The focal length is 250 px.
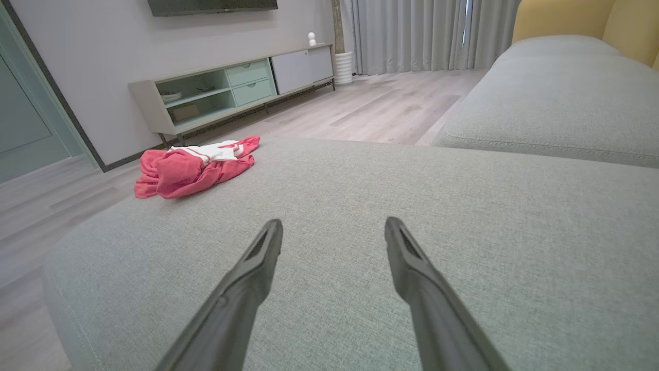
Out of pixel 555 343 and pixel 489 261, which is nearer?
pixel 555 343

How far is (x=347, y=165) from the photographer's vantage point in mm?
377

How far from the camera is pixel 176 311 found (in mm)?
221

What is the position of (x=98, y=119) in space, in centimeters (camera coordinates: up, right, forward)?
(58.6, -157.0, 166.4)

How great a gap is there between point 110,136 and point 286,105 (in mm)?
1555

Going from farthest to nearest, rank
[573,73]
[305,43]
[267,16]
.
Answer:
[305,43], [267,16], [573,73]

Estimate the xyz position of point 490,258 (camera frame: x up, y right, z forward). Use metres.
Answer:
(-0.041, 0.125, 0.195)

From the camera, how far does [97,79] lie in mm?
1598

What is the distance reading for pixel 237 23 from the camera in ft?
7.334

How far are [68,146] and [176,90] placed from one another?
1325 millimetres

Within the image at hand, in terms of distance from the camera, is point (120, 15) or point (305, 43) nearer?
point (120, 15)

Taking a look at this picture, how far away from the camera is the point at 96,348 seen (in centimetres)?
21.5

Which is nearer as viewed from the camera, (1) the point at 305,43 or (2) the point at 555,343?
(2) the point at 555,343

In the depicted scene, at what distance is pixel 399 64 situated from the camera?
3.400 metres

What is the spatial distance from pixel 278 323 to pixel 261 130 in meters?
2.050

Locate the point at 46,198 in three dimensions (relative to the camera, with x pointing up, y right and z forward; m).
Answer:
(0.053, -1.843, 1.564)

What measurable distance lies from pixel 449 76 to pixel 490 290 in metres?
3.187

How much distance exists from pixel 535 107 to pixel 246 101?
205.5 centimetres

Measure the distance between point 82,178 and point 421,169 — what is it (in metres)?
2.391

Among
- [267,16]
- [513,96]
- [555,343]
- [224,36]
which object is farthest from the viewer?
[267,16]

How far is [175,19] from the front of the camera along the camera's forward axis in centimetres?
185.5

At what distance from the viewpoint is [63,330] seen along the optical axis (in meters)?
0.238

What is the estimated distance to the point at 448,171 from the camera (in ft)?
1.046
